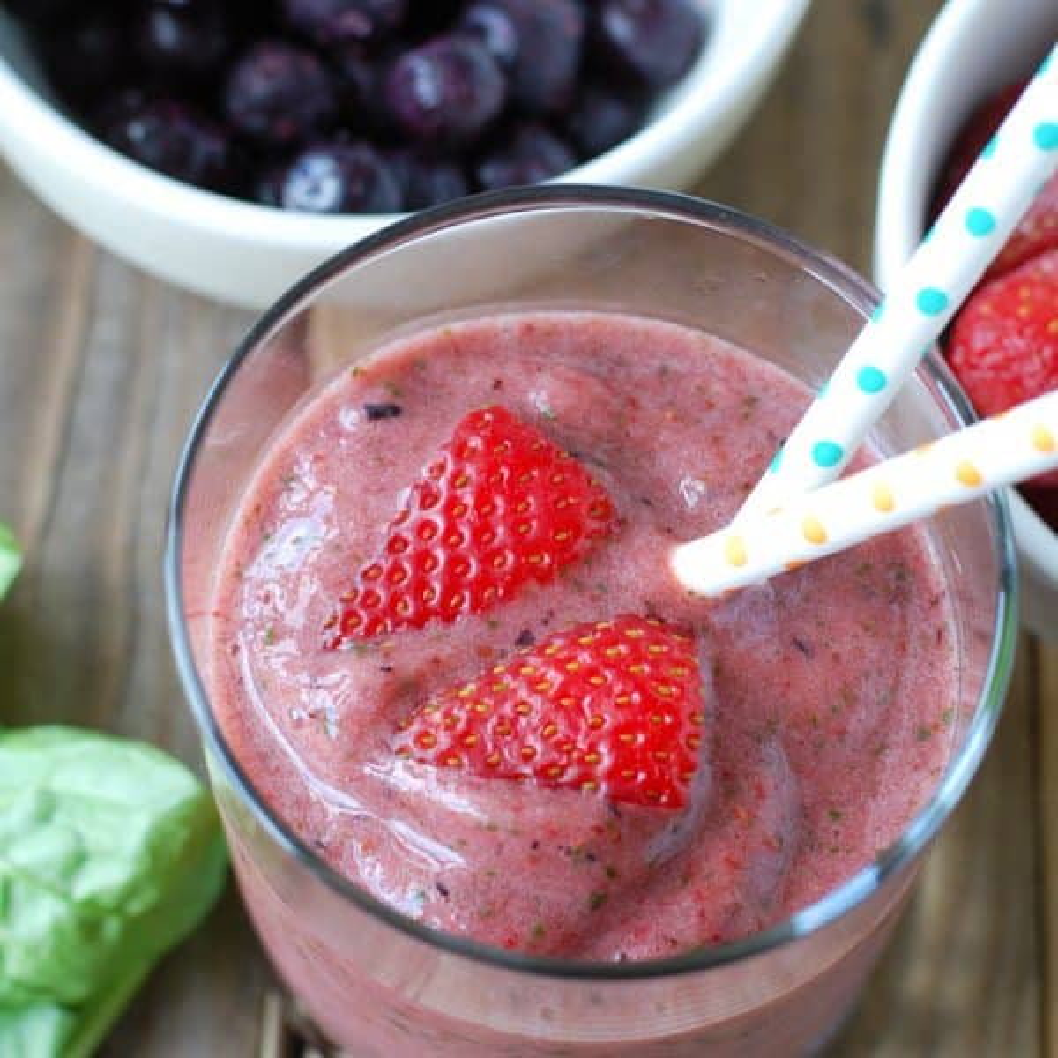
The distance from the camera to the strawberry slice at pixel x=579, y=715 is 26.6 centimetres.
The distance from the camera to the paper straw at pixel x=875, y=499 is 25.3 centimetres.
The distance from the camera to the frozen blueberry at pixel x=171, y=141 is 33.6 centimetres.
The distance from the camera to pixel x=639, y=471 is 28.9 centimetres.
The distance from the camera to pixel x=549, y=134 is 34.4 centimetres.
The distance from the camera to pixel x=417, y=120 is 33.8 centimetres.
